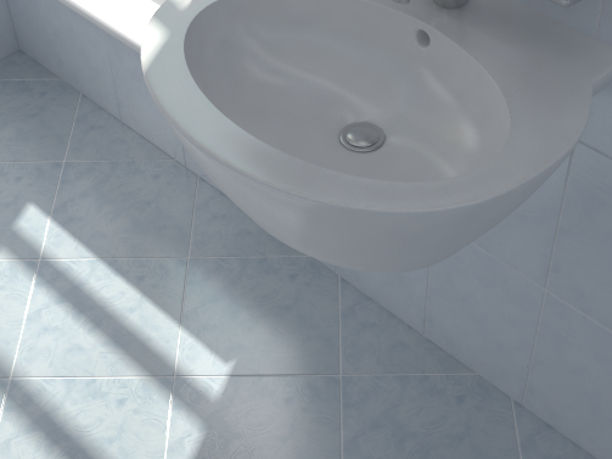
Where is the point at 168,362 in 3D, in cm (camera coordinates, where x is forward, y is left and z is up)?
(218, 28, -27)

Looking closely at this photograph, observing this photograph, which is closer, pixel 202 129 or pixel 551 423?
pixel 202 129

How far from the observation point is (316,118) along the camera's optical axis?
160 centimetres

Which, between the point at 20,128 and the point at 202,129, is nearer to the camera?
the point at 202,129

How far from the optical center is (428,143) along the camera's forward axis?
1532 mm

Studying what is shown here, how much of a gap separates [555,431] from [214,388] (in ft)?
2.18

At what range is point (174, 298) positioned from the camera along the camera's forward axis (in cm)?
231

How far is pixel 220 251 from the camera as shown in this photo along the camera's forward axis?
240 centimetres

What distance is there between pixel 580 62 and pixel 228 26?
520 mm

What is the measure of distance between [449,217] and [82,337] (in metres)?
1.18

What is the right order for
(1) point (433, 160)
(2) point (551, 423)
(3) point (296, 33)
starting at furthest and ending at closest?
(2) point (551, 423) → (3) point (296, 33) → (1) point (433, 160)

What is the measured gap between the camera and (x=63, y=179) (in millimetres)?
2591

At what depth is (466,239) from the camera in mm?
1374

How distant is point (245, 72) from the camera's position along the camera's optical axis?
1.63m

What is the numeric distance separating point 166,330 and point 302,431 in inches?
15.2

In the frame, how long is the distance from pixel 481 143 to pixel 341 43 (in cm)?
30

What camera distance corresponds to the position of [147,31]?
5.02 feet

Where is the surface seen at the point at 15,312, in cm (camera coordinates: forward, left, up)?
(229, 62, -18)

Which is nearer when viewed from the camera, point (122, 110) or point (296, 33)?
point (296, 33)

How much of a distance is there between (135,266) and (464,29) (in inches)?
43.7

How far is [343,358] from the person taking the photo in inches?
85.7

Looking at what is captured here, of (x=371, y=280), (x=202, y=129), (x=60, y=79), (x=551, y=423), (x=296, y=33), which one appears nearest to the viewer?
(x=202, y=129)

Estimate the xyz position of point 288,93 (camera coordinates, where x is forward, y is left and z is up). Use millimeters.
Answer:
(1627, 26, 204)
